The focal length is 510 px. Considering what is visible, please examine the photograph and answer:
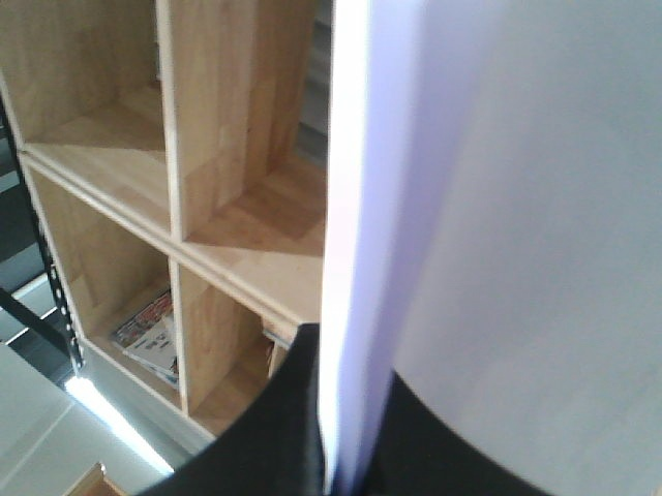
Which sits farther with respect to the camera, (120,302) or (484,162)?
(120,302)

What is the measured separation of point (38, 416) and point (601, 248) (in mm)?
2880

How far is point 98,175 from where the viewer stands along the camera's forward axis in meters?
0.81

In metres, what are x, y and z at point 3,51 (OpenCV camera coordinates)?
(-0.454, -0.250, 0.714)

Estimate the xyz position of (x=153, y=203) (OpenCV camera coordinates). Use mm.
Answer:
(-271, -44, 784)

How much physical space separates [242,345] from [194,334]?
26.6 cm

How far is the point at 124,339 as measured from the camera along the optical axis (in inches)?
47.56

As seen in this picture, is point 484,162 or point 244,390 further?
point 244,390

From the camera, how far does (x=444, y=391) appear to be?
0.43 metres

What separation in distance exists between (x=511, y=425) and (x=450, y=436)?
0.39m

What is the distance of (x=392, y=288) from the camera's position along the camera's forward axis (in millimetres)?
75

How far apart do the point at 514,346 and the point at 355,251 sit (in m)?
0.37

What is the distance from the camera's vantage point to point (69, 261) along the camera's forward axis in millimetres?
1050

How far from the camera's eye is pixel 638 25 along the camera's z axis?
0.30 m

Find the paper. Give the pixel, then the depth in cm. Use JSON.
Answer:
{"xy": [497, 207], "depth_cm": 36.8}

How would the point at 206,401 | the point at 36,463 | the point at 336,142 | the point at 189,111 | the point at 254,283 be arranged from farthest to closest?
the point at 36,463
the point at 206,401
the point at 254,283
the point at 189,111
the point at 336,142

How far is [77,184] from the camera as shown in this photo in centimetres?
80.3

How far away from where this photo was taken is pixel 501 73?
1.142 ft
